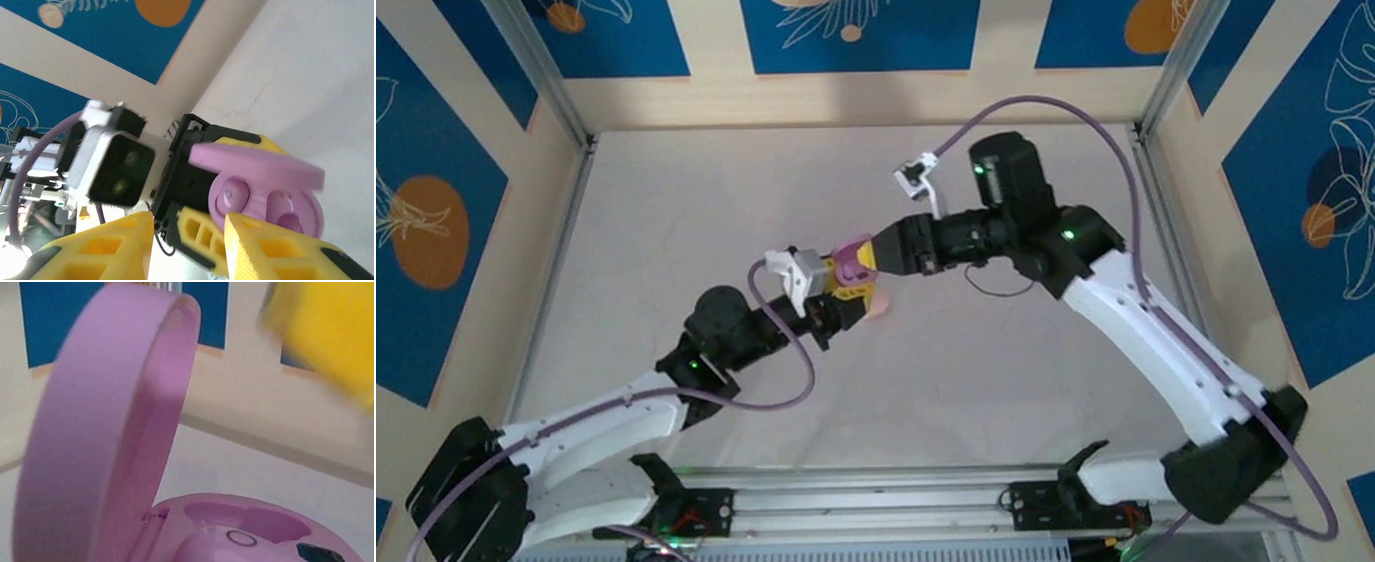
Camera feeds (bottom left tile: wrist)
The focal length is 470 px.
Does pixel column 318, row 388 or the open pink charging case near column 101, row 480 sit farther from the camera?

pixel column 318, row 388

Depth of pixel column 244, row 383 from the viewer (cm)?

83.1 cm

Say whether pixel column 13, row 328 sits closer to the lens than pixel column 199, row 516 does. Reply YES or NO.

NO

